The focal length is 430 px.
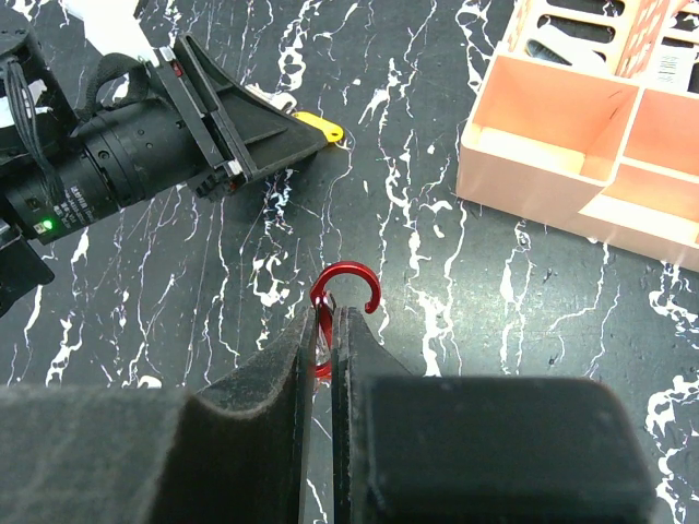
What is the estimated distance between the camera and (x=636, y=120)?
25.5 centimetres

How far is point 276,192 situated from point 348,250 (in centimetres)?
8.1

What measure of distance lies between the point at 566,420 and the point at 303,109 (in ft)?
1.219

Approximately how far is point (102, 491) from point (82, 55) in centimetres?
52.7

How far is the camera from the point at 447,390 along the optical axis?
0.038 m

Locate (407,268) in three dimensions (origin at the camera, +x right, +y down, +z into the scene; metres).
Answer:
(0.044, 0.001, 0.329)

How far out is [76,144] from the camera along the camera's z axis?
239 mm

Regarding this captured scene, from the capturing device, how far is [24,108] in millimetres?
195

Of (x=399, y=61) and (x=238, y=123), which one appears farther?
(x=399, y=61)

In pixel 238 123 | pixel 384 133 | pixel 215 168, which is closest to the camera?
pixel 215 168

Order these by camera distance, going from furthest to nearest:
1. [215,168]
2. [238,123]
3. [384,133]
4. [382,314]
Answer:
[384,133]
[382,314]
[238,123]
[215,168]

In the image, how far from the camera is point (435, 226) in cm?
33.1

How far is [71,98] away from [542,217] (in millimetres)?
452

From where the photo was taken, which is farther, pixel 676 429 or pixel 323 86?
pixel 323 86

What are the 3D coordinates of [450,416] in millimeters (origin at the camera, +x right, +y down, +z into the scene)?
(9, 13, 37)

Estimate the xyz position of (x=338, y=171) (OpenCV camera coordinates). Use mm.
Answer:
(-10, -78, 355)

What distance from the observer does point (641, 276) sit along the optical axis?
296 mm

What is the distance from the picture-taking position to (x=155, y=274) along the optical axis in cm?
37.0

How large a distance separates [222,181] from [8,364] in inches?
11.15

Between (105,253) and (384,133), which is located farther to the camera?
(105,253)

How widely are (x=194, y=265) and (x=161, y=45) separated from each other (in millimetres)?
228

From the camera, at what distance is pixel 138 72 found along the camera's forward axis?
10.42 inches

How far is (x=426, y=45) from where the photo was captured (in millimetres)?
361
